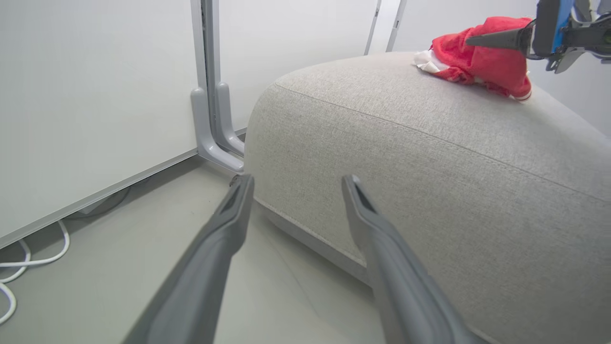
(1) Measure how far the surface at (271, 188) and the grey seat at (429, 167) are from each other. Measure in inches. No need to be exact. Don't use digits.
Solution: Ten inches.
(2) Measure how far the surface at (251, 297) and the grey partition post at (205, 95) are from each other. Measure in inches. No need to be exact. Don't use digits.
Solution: Nineteen inches.
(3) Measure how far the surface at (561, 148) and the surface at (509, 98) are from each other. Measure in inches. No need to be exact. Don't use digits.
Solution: Five inches.
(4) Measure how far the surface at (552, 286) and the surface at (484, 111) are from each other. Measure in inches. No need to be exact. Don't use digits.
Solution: Eight inches.
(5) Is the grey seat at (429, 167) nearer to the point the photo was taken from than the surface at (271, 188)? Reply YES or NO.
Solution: YES.
